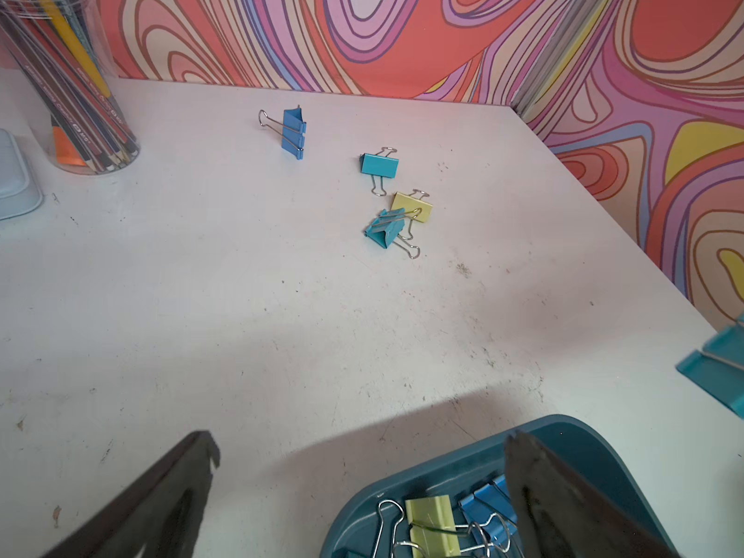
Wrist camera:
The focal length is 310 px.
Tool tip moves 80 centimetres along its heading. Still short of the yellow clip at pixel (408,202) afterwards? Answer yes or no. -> No.
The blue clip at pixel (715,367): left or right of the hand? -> Right.
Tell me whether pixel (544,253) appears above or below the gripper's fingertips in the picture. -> Above.
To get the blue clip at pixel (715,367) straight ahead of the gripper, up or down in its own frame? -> Down.
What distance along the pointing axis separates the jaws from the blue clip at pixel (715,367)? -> 0.068 metres.
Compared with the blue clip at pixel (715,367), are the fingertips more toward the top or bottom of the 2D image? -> Bottom.
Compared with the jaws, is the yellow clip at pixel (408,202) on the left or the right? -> Right.
